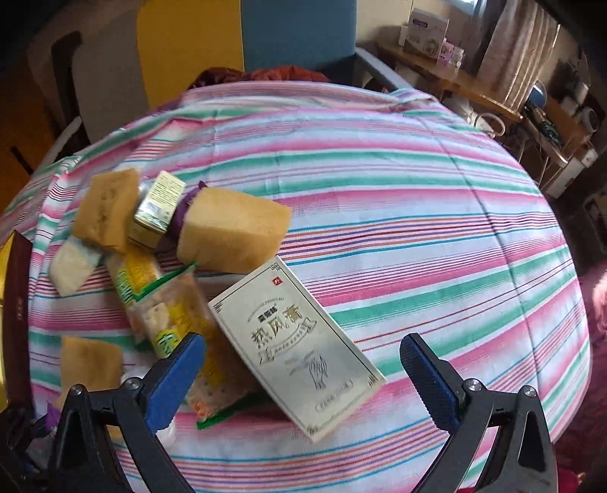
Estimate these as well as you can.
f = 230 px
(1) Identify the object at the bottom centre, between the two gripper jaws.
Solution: White box with Chinese writing
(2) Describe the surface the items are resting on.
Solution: Table with a striped cloth
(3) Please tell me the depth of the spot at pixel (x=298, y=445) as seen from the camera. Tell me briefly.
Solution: I'd estimate 13.5 centimeters.
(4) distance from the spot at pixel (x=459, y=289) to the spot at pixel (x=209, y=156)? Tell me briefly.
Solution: That's roughly 32.2 centimeters.
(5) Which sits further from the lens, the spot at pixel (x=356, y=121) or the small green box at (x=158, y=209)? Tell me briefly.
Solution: The spot at pixel (x=356, y=121) is more distant.
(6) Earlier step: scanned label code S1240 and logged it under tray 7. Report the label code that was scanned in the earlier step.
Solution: The scanned label code was S1240.
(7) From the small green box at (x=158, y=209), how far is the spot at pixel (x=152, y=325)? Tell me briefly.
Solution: ~10.2 centimeters
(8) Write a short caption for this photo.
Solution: A robot gripper reaches over a table holding boxes and packets.
